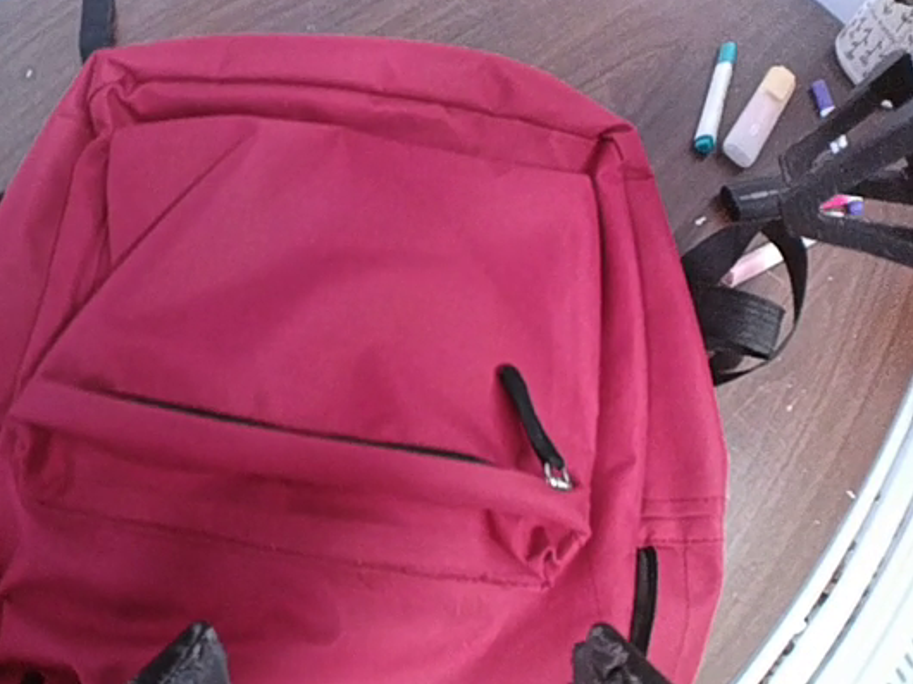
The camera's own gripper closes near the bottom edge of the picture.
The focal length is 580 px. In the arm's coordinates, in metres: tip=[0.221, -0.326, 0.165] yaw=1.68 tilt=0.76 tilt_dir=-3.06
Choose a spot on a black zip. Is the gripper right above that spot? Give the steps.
Black zip: at (510, 378)
Spot straight below the gripper: (391, 604)
Gap right in the picture ≈ 0.047 m
Gap up in the picture ≈ 0.085 m
Picture right, in the arm's axes = (cos(yaw), sin(yaw)) = (cos(1.68), sin(1.68)) = (-0.109, 0.994)
Picture up, in the arm's axes = (-sin(yaw), cos(yaw)) = (-0.994, -0.109)
Move = gap right * picture right + gap up * picture up = 0.047 * (-0.109, 0.994) + 0.085 * (-0.994, -0.109) = (-0.090, 0.037) m
New position = tip + move = (0.221, -0.326) + (-0.090, 0.037) = (0.131, -0.289) m
Length of the move = sqrt((-0.090)^2 + 0.037^2) = 0.097 m
Lined up (within 0.02 m)? 0.097 >= 0.02, so no
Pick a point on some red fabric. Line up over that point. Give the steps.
Red fabric: at (307, 236)
Spot straight below the gripper: (391, 604)
Gap right in the picture ≈ -0.034 m
Gap up in the picture ≈ 0.137 m
Picture right, in the arm's axes = (cos(yaw), sin(yaw)) = (cos(1.68), sin(1.68)) = (-0.109, 0.994)
Picture up, in the arm's axes = (-sin(yaw), cos(yaw)) = (-0.994, -0.109)
Move = gap right * picture right + gap up * picture up = -0.034 * (-0.109, 0.994) + 0.137 * (-0.994, -0.109) = (-0.132, -0.049) m
New position = tip + move = (0.221, -0.326) + (-0.132, -0.049) = (0.089, -0.375) m
Length of the move = sqrt((-0.132)^2 + (-0.049)^2) = 0.141 m
Already lined up (within 0.02 m)? 0.141 >= 0.02, so no
